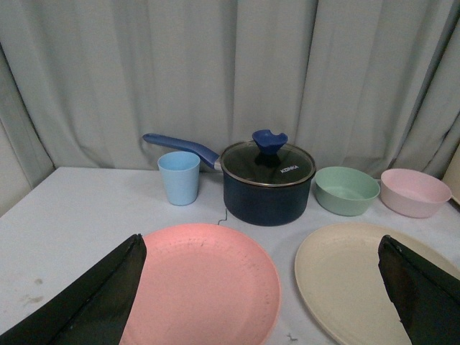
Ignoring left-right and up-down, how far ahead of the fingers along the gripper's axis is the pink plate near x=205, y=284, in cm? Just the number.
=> 18.8
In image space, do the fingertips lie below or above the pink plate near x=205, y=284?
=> Above.
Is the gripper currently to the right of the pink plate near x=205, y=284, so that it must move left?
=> Yes.
